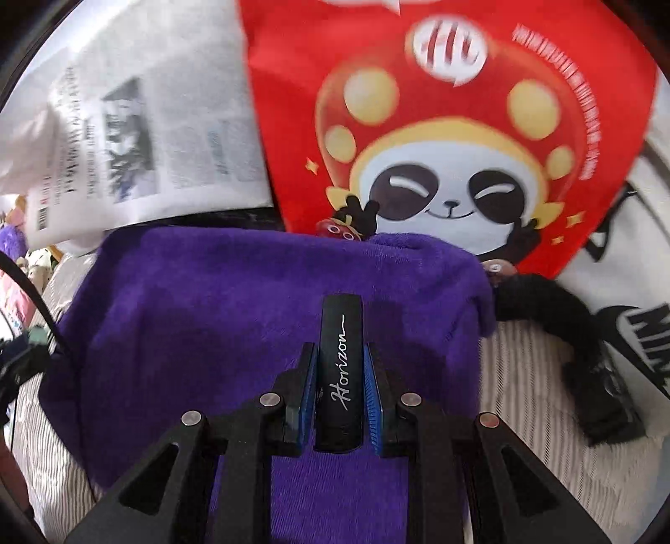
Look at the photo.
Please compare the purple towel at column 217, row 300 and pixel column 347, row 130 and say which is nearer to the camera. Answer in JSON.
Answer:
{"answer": "pixel column 347, row 130"}
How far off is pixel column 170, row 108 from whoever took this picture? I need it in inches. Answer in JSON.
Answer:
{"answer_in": 4.8}
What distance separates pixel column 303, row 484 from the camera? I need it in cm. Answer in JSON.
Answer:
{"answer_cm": 10.0}
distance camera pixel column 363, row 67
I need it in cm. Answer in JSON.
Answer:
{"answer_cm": 9.1}
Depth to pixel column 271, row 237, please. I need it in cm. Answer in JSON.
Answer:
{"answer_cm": 16.7}
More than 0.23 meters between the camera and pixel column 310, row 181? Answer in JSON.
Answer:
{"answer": false}
